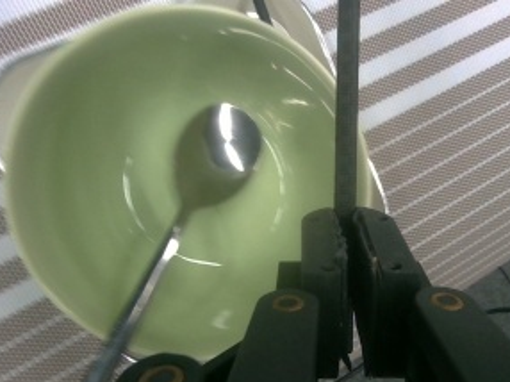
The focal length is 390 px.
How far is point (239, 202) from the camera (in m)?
0.19
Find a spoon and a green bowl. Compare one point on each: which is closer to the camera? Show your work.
Spoon: at (220, 143), depth ~ 16.9 cm
Green bowl: at (170, 59), depth ~ 14.8 cm
Comparison: 14.8 < 16.9
Closer: green bowl
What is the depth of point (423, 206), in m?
0.23
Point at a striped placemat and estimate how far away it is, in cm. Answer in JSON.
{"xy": [469, 118], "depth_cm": 23.5}
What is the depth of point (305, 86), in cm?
15.0
